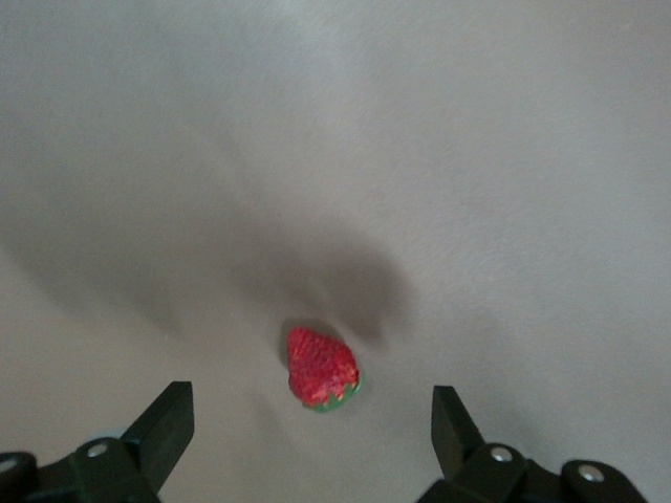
- how far forward must the claw go to be level with the red strawberry at (322, 366)
(Unit: meters) Tell me briefly.
- Roughly 0.011 m.
- Looking at the wrist camera feed, what's the up/down separation between the red strawberry at (322, 366) and the gripper's pointing line in meters? Tell me briefly.
- Just 0.014 m up.
- How far to the left or right of where the gripper is pointing is the red strawberry at (322, 366) in meters? Tell me briefly.
- About 0.003 m right, I think.
